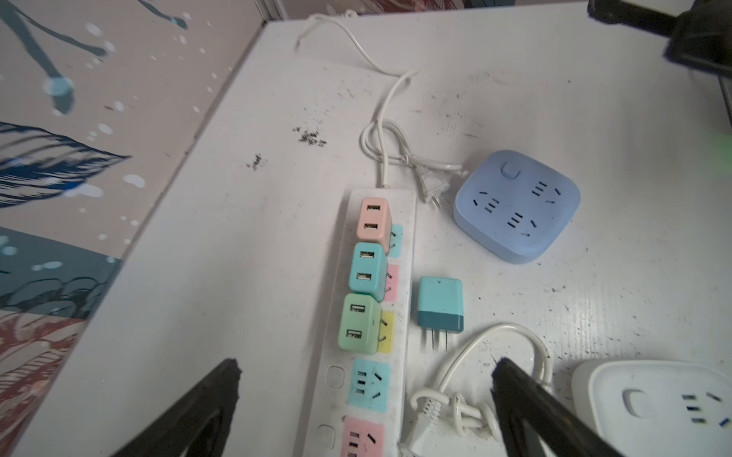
the teal plug at pixel (440, 291) left-right relation to gripper: Right.
the power strip at pixel (354, 424) alignment move from the gripper's centerline: 1cm to the left, then 15cm down.
